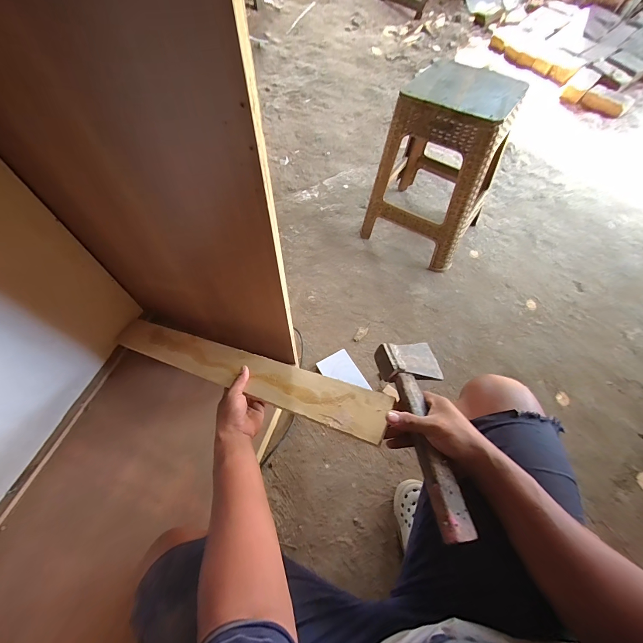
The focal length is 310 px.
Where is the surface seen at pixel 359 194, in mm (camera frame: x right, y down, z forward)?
(162, -545, 1320)

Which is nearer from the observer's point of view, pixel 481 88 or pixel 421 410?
pixel 421 410

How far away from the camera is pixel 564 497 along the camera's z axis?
415 mm

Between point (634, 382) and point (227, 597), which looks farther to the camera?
point (634, 382)

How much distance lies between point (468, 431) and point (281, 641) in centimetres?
30.8

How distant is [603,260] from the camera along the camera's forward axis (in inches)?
42.74

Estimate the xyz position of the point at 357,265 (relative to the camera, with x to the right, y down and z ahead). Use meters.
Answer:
(0.127, -0.199, 1.100)

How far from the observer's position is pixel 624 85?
1533 mm

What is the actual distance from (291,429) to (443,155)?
135.3 centimetres

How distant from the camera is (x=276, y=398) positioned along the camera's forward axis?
54.5cm

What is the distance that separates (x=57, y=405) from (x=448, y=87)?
4.123 ft

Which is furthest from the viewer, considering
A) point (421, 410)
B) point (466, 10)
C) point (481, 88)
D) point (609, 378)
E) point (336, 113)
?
point (466, 10)

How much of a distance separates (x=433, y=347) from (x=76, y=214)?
3.047 ft

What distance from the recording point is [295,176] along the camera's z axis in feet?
4.50

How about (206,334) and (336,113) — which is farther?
(336,113)

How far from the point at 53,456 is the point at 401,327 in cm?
94.1

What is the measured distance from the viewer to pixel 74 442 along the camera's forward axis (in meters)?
0.71

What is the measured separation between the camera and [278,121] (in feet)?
5.15

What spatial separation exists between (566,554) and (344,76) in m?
2.18

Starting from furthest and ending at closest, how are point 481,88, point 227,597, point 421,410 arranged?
point 481,88, point 421,410, point 227,597

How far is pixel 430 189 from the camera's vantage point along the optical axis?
1.28 metres

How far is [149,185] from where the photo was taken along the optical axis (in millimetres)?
420

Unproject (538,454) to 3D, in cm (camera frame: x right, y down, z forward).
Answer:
(30.9, 19.0, 43.8)
